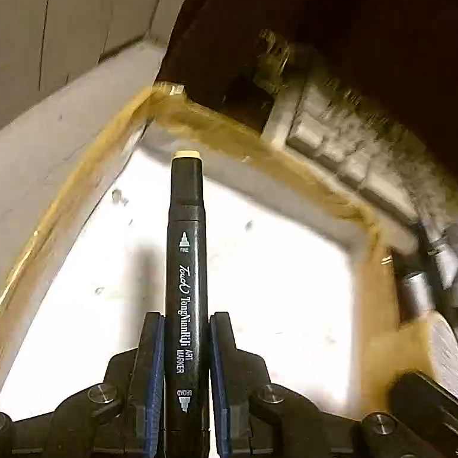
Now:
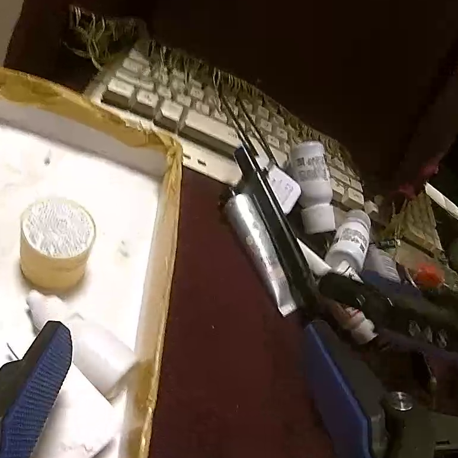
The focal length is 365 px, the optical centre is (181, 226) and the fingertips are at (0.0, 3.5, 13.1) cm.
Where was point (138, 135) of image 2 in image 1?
[344, 208]
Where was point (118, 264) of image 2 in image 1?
[326, 352]
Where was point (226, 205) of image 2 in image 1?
[402, 282]
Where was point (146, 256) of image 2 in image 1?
[348, 344]
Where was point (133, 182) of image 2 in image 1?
[328, 253]
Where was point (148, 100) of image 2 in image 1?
[336, 153]
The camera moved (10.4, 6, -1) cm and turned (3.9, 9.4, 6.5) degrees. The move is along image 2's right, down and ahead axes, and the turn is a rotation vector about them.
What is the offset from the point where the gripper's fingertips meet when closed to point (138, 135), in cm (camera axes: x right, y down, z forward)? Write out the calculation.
Same point in image 1: (344, 208)
Lens distortion: too large to triangulate
Depth by eye: about 26.4 cm
Right of the camera = (x - centre x) * depth / focal length = (138 - 181) * 26.4 / 365 = -3.1 cm
Down from the camera = (y - centre y) * depth / focal length = (135 - 226) * 26.4 / 365 = -6.6 cm
Offset = (right, down, depth) - fingertips = (-3.1, -6.6, 26.4) - (0.0, 3.5, 13.1) = (-3.1, -10.1, 13.3) cm
Would closing now pinch that exact spot? no
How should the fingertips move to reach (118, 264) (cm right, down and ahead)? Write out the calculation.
Same point in image 1: (326, 352)
Lens distortion: too large to triangulate
Depth by eye: about 22.0 cm
Right of the camera = (x - centre x) * depth / focal length = (118 - 181) * 22.0 / 365 = -3.8 cm
Down from the camera = (y - centre y) * depth / focal length = (264 - 226) * 22.0 / 365 = 2.3 cm
Offset = (right, down, depth) - fingertips = (-3.8, 2.3, 22.0) - (0.0, 3.5, 13.1) = (-3.8, -1.2, 8.9) cm
Would closing now pinch that exact spot? no
